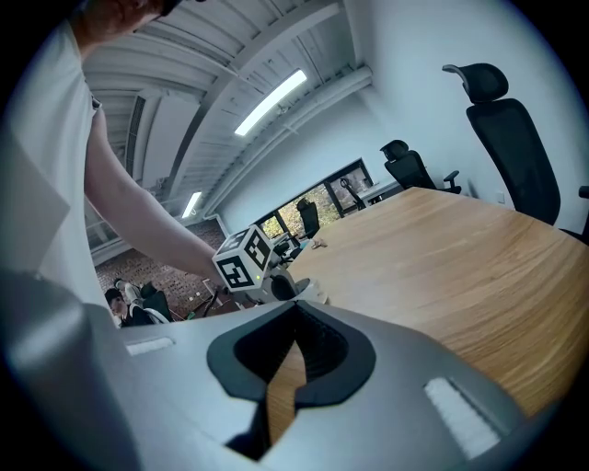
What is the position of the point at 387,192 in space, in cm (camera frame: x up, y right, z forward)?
(74.3, 160.2, 214.2)

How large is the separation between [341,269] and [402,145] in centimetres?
130.6

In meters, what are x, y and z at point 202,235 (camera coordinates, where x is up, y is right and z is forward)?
(-0.003, -3.038, 4.018)

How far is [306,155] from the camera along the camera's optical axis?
2785 mm

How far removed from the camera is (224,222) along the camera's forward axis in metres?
4.44

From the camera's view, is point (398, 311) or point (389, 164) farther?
point (389, 164)

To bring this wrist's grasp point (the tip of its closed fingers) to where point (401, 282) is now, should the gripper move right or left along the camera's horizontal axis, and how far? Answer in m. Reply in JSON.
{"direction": "right", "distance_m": 0.218}

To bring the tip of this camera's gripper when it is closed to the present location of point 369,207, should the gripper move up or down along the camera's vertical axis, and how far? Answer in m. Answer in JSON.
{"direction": "up", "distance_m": 0.260}

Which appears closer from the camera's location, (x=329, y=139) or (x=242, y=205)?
(x=329, y=139)

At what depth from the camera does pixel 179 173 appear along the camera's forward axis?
1886 mm

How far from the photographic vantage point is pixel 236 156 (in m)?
3.02

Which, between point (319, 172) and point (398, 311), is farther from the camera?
point (319, 172)

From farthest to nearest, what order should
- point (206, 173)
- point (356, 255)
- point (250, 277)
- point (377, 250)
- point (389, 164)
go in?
point (206, 173) → point (389, 164) → point (356, 255) → point (377, 250) → point (250, 277)

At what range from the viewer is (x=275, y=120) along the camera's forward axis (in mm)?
2269

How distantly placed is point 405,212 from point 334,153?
8.441 feet

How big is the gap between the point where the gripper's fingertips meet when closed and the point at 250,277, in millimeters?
77

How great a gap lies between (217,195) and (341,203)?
312.9 cm

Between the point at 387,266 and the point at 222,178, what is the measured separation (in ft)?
14.28

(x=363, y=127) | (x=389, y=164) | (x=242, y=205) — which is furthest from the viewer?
(x=242, y=205)

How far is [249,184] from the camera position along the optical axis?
3.57 meters

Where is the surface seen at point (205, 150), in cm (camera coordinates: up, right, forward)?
(164.5, -176.8, 217.8)

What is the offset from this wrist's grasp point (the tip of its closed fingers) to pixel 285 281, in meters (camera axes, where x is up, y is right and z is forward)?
(-0.037, -0.015, 0.158)

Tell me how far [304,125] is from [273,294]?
3.34 m

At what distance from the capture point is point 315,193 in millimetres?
3187

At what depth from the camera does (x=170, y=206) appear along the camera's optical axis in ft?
8.93

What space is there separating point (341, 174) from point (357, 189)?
48.0 centimetres

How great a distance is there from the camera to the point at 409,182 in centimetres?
115.6
